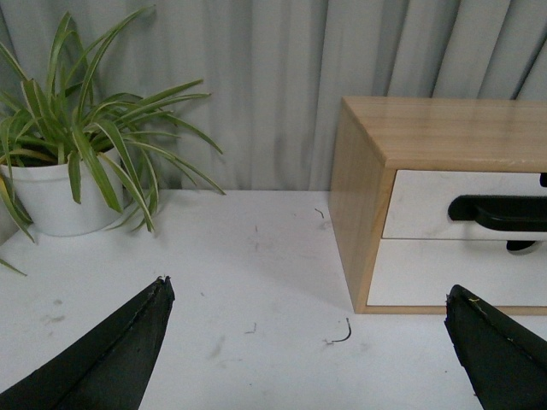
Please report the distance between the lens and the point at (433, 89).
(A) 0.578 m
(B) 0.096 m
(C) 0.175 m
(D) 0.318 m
(A) 0.578 m

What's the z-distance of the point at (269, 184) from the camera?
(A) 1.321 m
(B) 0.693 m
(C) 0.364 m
(B) 0.693 m

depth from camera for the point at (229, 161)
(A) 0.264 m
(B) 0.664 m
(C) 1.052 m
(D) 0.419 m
(B) 0.664 m

